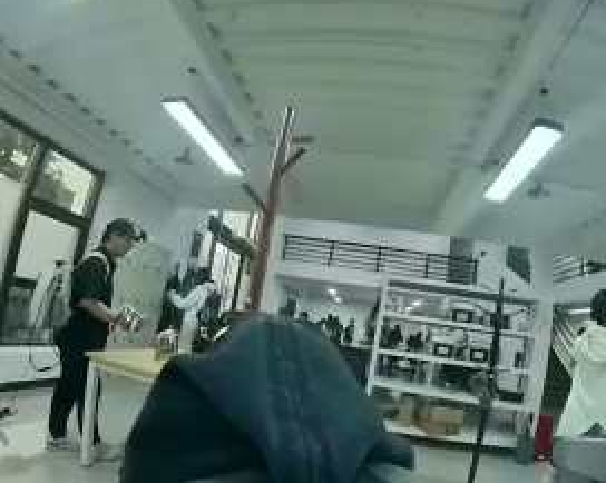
Along the camera's viewing axis, the surface at (210,32) is 2.06 m out.
Of the pair the surface at (201,196) and the surface at (181,23), the one farther out is the surface at (201,196).
The distance from the camera to the surface at (317,72) comes out to 2.34 m.
The surface at (538,457) sits 2.73 m from the camera.
In this image, the surface at (148,306) is behind the surface at (535,190) by roughly 1.54 m.
Taking depth into account, the surface at (201,196) and the surface at (148,306) are 1.78 m apart.
